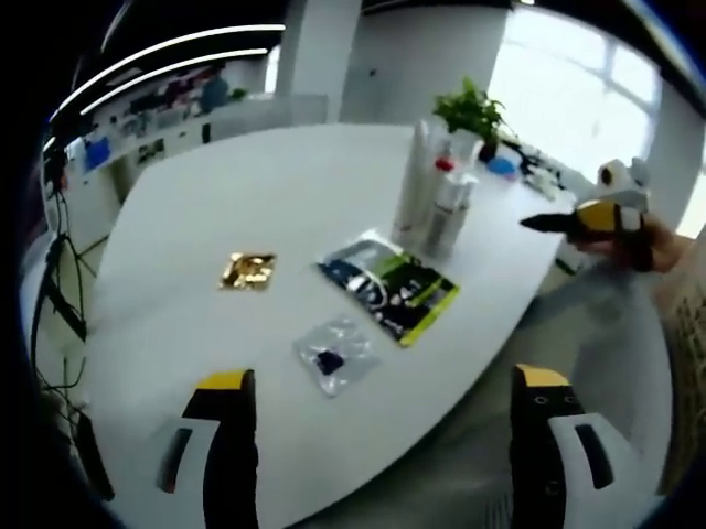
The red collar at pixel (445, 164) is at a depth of 0.282 m.
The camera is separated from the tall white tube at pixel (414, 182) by 0.270 m.
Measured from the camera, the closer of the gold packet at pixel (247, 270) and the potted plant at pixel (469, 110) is the gold packet.
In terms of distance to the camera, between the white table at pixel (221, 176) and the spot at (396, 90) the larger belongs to the spot at (396, 90).
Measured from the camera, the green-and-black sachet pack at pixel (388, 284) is 0.277 m away.
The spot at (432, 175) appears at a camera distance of 0.284 m.
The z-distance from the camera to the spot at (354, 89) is 2.569 m.
